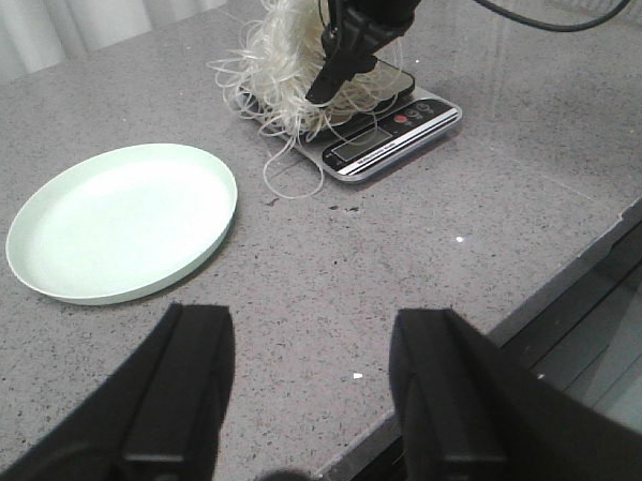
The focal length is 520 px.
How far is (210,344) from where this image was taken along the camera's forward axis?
97 mm

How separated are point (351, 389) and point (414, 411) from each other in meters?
0.235

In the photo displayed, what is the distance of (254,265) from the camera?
1.310 feet

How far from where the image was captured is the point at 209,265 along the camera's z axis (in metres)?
0.403

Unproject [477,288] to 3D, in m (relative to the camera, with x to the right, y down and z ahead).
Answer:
(0.108, 0.033, 0.366)

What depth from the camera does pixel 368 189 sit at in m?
0.451

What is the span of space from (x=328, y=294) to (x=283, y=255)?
0.172ft

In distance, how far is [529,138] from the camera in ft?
1.581

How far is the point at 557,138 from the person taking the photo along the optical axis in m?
0.477

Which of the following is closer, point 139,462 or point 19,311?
point 139,462

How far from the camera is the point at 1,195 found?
493 millimetres

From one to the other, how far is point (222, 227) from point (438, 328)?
0.319 metres

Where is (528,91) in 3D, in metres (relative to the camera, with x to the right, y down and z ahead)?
(0.212, -0.152, 0.538)

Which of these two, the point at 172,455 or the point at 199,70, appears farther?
the point at 199,70

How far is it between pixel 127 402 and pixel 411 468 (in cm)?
5.1

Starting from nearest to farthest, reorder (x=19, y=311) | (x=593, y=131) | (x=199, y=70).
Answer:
(x=19, y=311) → (x=593, y=131) → (x=199, y=70)

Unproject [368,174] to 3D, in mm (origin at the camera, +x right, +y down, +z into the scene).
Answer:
(40, -56, 439)

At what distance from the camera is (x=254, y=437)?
12.06 inches

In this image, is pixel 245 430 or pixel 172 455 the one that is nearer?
pixel 172 455

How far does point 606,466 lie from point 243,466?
26.2 centimetres

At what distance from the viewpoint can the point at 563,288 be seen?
39.0 centimetres

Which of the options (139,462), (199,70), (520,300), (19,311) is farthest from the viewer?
(199,70)

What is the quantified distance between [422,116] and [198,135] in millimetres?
225
